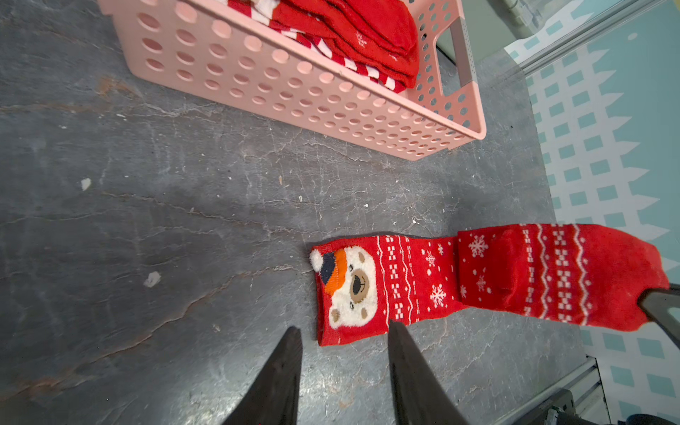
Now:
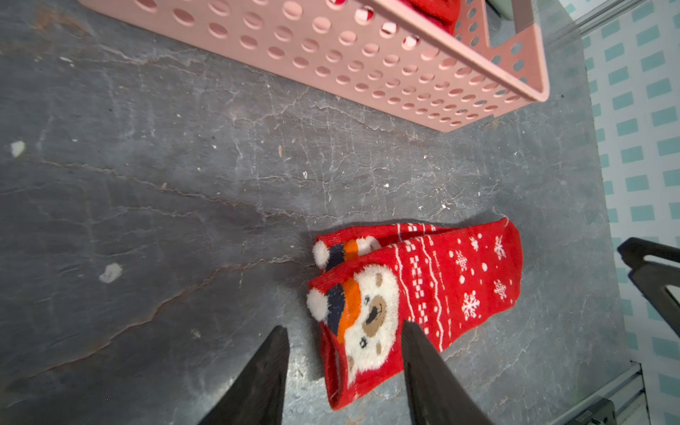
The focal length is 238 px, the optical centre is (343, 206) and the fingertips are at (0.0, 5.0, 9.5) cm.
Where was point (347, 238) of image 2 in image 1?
[336, 247]
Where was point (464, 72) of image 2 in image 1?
[420, 120]
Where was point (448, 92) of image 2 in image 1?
[410, 133]
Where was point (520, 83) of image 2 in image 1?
[462, 127]
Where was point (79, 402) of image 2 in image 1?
[128, 383]
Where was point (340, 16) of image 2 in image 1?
[329, 86]
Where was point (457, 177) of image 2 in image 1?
[424, 197]
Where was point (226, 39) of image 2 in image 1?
[241, 98]
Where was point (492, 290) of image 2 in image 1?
[457, 292]
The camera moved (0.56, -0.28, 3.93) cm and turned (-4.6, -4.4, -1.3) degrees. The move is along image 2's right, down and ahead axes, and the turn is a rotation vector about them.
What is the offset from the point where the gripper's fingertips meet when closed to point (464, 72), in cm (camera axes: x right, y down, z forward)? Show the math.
In image 1: (420, 120)
Lens distortion: small
Corrected for the turn = (420, 120) rotated by (4.6, 4.4, 1.3) degrees = (446, 97)
Parallax in y = 97 - 72 = 25 px
Pixels from centre = 97 - 206 = -109 px
Depth = (focal length × move down - pixels from centre × move ahead) / parallax = (238 × (-0.28) - (-109) × 3.93) / 25 = (-66.64 - (-428.37)) / 25 = 361.73 / 25 = 14.5 cm
Right of the camera ≈ 7.4 cm
Down from the camera ≈ -7.7 cm
Offset = (right, down, depth) - fingertips = (7.4, -7.7, 14.5) - (0.0, 5.0, 9.5) = (7.4, -12.7, 5.0) cm
Between the fingers? no
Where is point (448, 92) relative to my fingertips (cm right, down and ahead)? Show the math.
In image 1: (410, 133)
Lens distortion: small
Corrected for the turn = (410, 133) rotated by (4.6, 4.4, 1.3) degrees = (434, 111)
Parallax in y = 111 - 92 = 19 px
Pixels from centre = 111 - 206 = -95 px
Depth = (focal length × move down - pixels from centre × move ahead) / parallax = (238 × (-0.28) - (-95) × 3.93) / 19 = (-66.64 - (-373.35)) / 19 = 306.71 / 19 = 16.1 cm
Right of the camera ≈ 7.1 cm
Down from the camera ≈ -7.2 cm
Offset = (right, down, depth) - fingertips = (7.1, -7.2, 16.1) - (0.0, 5.0, 9.5) = (7.1, -12.2, 6.6) cm
Between the fingers? no
